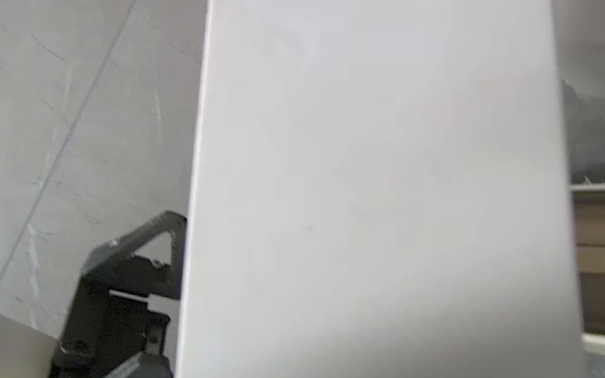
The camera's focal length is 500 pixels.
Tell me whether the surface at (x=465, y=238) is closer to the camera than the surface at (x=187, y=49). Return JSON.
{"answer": true}

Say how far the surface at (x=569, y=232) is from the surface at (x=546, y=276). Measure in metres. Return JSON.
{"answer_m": 0.007}

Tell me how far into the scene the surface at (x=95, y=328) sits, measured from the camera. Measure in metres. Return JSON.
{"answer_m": 0.343}

